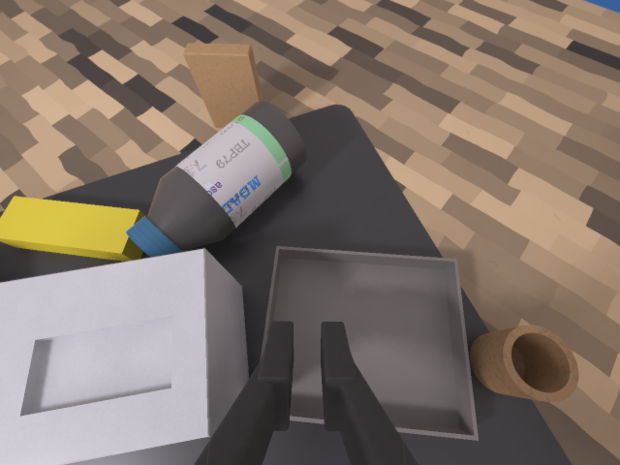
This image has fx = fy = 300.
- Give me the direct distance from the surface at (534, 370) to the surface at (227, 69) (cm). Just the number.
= 24.6
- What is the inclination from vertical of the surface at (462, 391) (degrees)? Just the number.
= 0
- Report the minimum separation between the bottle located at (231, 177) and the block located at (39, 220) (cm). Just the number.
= 0.8
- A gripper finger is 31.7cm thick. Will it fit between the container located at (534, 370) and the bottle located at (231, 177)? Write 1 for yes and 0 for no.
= 0
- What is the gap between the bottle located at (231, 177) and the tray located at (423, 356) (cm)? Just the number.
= 2.7
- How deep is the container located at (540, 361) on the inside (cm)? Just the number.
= 3.1
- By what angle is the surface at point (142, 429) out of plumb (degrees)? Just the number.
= 90
